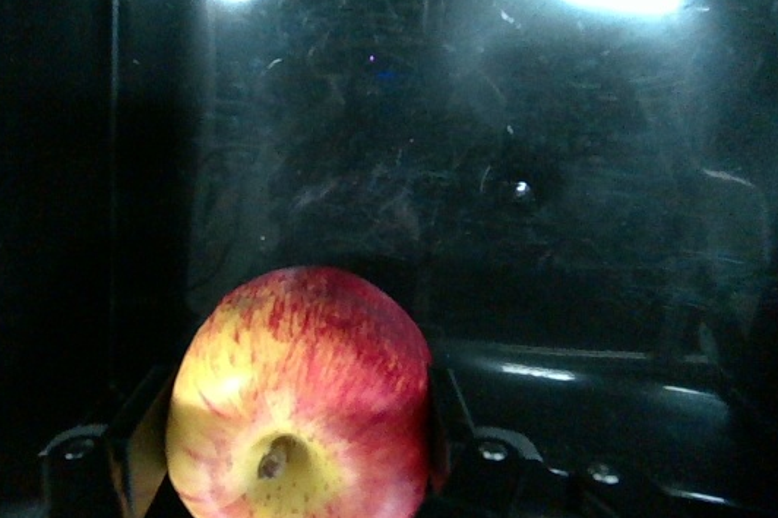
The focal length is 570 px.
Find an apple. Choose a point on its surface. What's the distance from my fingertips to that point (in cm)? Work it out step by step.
Where the fingertips would meet: pixel (301, 413), depth ≈ 16.4 cm
Apple: pixel (297, 423), depth ≈ 12.7 cm
Ahead = object depth − fingertip depth = 12.7 − 16.4 = -3.7 cm
Right of the fingertips ≈ 0.2 cm
Down from the fingertips ≈ -1.2 cm
Total distance = √(ahead² + right² + down²) = √((-3.7)² + 0.2² + (-1.2)²) = 3.9 cm
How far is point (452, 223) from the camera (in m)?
0.202
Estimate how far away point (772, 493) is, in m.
0.208
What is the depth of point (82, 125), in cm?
19.3
